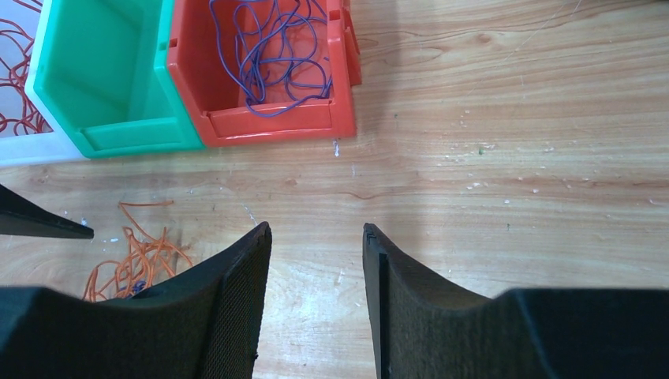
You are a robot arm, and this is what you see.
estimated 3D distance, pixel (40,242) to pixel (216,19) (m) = 0.277
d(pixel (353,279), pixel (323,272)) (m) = 0.023
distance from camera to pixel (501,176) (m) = 0.231
